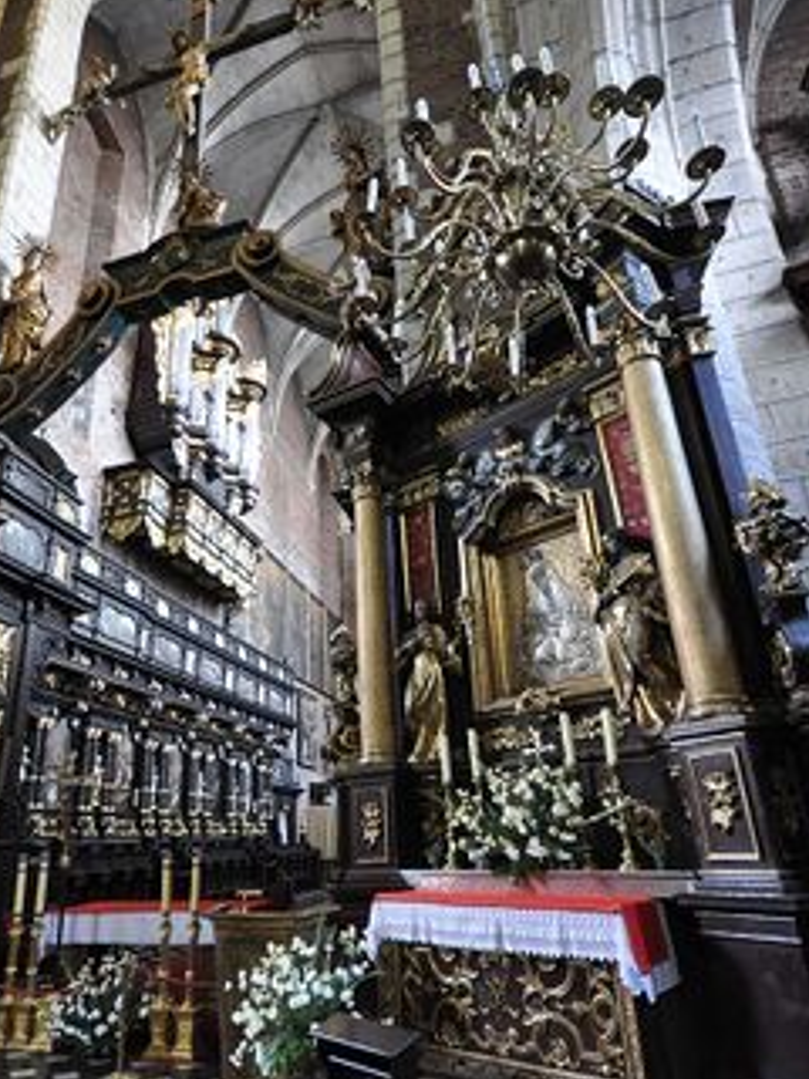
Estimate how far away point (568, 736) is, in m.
3.893
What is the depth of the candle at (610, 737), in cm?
371.1
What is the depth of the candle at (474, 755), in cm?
433.2
